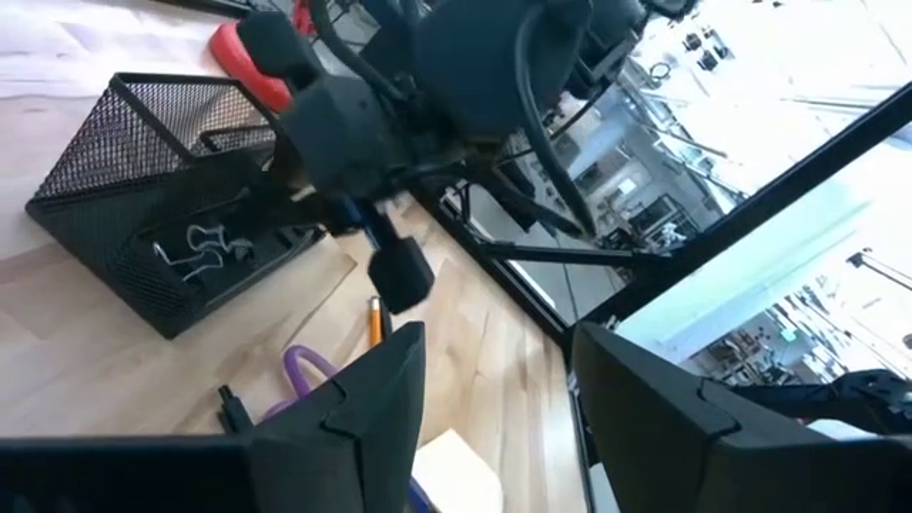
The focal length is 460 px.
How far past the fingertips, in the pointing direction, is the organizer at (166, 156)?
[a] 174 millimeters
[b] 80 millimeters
[a] 174 millimeters
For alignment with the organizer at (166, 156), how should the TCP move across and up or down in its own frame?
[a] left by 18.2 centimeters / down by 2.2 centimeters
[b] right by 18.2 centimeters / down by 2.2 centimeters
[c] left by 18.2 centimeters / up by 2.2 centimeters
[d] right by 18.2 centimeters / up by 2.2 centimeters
[c] left by 18.2 centimeters / up by 2.2 centimeters
